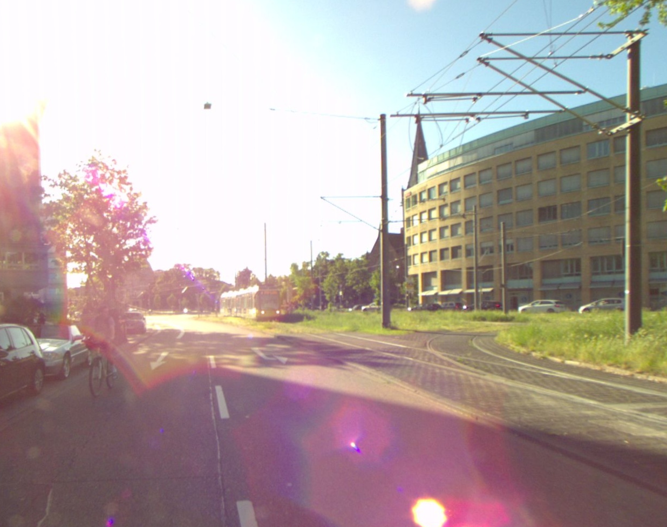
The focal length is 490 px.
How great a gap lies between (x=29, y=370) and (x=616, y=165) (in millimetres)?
72901

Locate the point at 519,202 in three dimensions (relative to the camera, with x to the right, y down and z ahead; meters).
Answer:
(23.97, -7.85, 75.66)

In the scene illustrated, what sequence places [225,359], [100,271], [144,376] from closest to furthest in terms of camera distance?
[144,376]
[225,359]
[100,271]

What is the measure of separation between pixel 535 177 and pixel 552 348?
65.1m

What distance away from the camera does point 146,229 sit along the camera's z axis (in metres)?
36.3

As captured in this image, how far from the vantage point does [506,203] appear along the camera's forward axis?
3028 inches

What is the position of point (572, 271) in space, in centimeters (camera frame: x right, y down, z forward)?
(2916, 159, 7134)

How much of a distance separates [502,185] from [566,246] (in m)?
12.3

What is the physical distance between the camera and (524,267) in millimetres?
75069

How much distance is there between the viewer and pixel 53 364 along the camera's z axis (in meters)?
9.86

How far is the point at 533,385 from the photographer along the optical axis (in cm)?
986

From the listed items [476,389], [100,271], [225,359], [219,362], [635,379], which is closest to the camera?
[476,389]

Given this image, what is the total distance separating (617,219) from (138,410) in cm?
7083

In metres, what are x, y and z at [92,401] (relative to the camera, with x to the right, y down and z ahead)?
(-4.37, 2.49, 7.99)

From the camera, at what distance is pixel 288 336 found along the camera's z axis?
23.1 meters

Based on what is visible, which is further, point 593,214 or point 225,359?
point 593,214

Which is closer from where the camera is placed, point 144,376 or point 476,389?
point 476,389

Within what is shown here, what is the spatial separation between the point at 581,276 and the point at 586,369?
64.1 metres

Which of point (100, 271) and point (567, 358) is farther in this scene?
point (100, 271)

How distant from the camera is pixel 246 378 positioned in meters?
10.8

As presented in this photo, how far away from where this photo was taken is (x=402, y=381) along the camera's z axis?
1001 cm

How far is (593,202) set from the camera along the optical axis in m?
70.0

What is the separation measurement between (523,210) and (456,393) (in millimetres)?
70625
